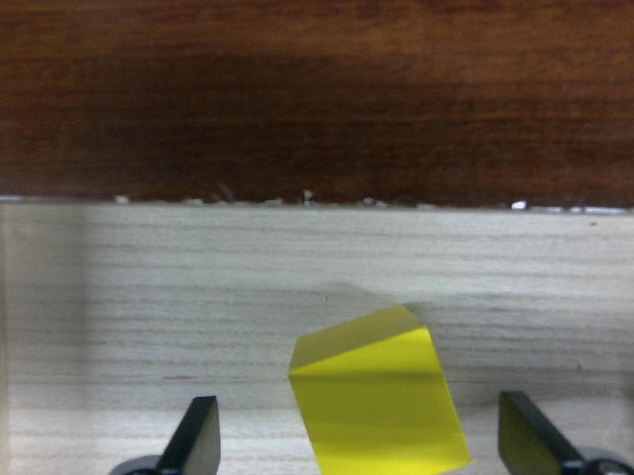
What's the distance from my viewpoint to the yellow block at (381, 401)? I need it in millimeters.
141
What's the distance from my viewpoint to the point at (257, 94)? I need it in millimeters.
97
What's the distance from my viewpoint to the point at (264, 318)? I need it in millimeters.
176
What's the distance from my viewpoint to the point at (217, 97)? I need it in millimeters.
98
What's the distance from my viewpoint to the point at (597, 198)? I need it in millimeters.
94
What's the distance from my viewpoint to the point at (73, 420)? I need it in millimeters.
179
